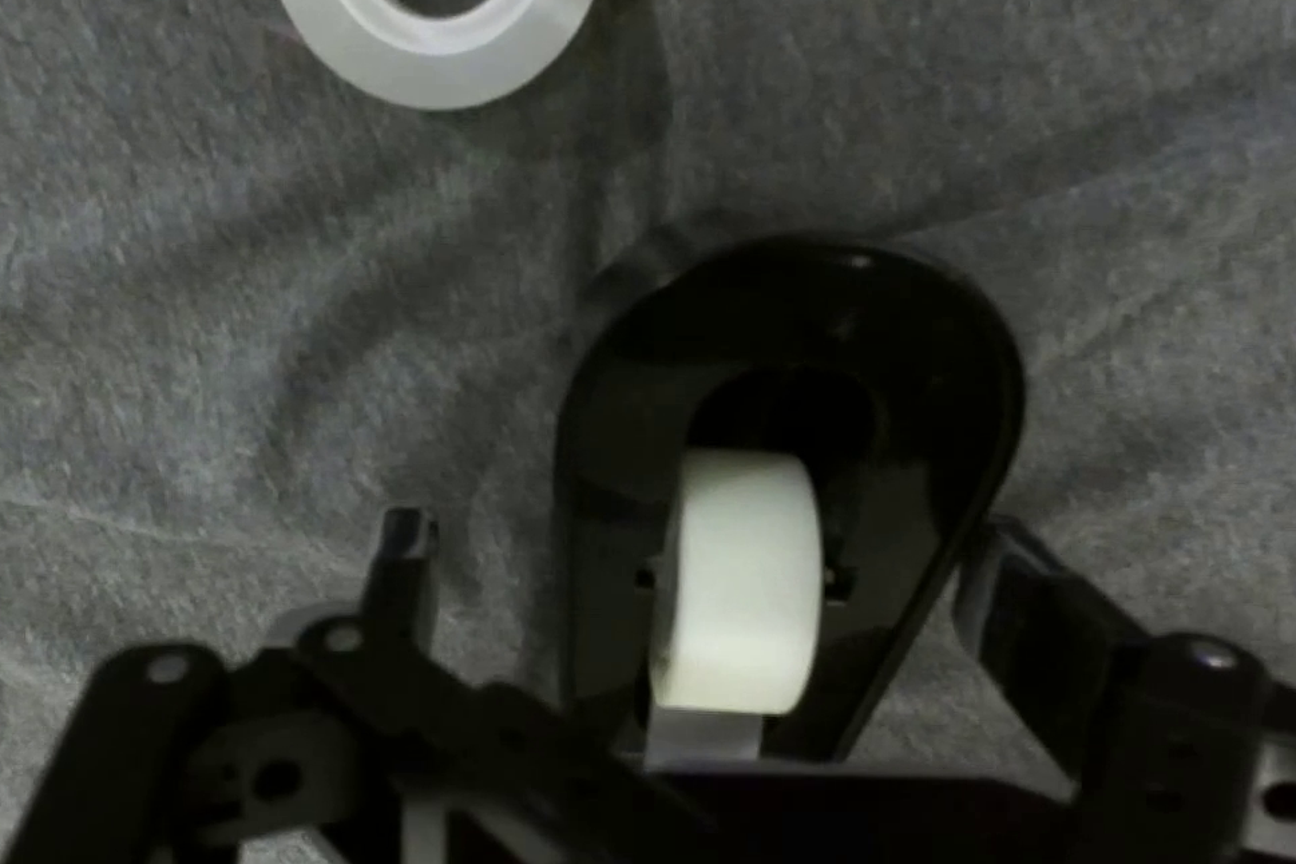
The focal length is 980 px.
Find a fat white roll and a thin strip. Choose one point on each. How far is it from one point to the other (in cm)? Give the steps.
Fat white roll: at (744, 585), depth ~ 14.0 cm
Thin strip: at (706, 738), depth ~ 16.1 cm
Difference across the image ~ 2.8 cm
Depth difference = 16.1 - 14.0 = 2.1 cm
Straight-line distance = sqrt(difference across the image**2 + depth difference**2) = sqrt(2.8**2 + 2.1**2) = 3.5 cm
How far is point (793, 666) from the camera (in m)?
0.141
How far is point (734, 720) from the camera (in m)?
0.158
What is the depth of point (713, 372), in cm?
13.0
